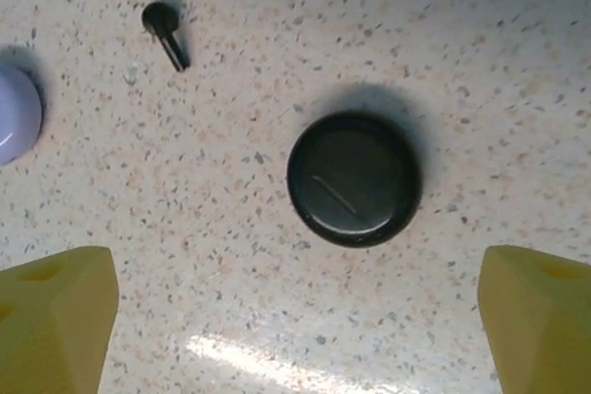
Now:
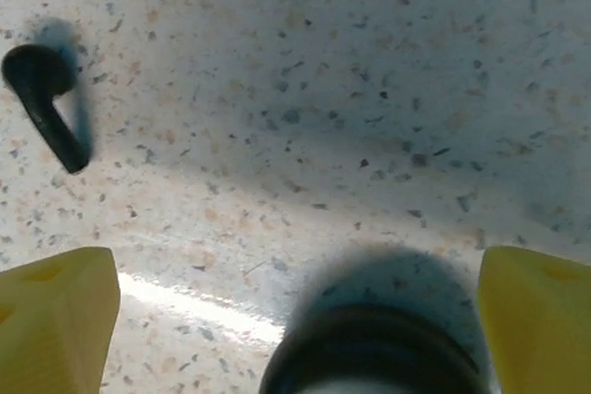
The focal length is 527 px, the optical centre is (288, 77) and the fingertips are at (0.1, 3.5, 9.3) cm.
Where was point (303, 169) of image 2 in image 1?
[307, 49]
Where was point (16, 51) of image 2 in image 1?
[149, 7]
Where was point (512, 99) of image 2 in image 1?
out of view
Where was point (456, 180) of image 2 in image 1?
[388, 40]
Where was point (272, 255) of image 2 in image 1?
[294, 103]
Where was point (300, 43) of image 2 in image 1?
out of view
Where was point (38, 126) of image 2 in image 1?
[163, 45]
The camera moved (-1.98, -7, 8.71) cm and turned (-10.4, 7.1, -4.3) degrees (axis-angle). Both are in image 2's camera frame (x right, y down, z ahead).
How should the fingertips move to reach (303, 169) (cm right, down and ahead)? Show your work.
Match in image 1: (307, 49)
Lens distortion: small
With the camera's turn undone = (307, 49) rotated by (10.4, -7.1, 4.3) degrees = (247, -50)
Shift in y = -50 - 169 = -219 px
Pixels from centre = -50 - 77 = -127 px
Depth = (focal length × move down - pixels from centre × move ahead) / shift = (527 × (-7) - (-127) × 8.71) / (-219) = (-3689 - (-1106.17)) / (-219) = -2582.83 / (-219) = 11.8 cm
Right of the camera = (x - centre x) × depth / focal length = (303 - 288) × 11.8 / 527 = 0.3 cm
Down from the camera = (y - centre y) × depth / focal length = (169 - 77) × 11.8 / 527 = 2.1 cm
From the fingertips = (right, down, depth) - fingertips = (0.3, 2.1, 11.8) - (0.1, 3.5, 9.3) = (0.2, -1.4, 2.5) cm
Between the fingers? no
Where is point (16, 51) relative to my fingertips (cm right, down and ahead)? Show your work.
Match in image 1: (149, 7)
Lens distortion: small
With the camera's turn undone = (149, 7) rotated by (10.4, -7.1, 4.3) degrees = (78, -113)
Shift in y = -113 - 51 = -164 px
Pixels from centre = -113 - 77 = -190 px
Depth = (focal length × move down - pixels from centre × move ahead) / shift = (527 × (-7) - (-190) × 8.71) / (-164) = (-3689 - (-1654.9)) / (-164) = -2034.1 / (-164) = 12.4 cm
Right of the camera = (x - centre x) × depth / focal length = (16 - 288) × 12.4 / 527 = -6.4 cm
Down from the camera = (y - centre y) × depth / focal length = (51 - 77) × 12.4 / 527 = -0.6 cm
From the fingertips = (right, down, depth) - fingertips = (-6.4, -0.6, 12.4) - (0.1, 3.5, 9.3) = (-6.5, -4.1, 3.1) cm
Between the fingers? no
